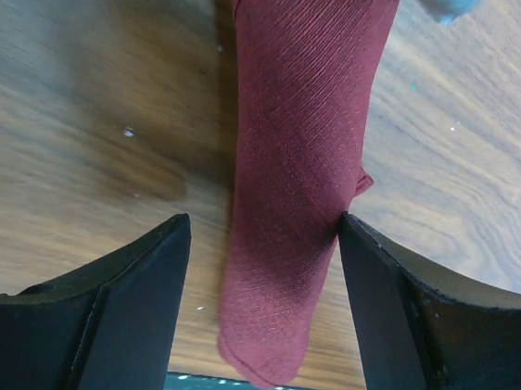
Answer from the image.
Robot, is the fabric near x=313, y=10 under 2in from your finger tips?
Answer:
no
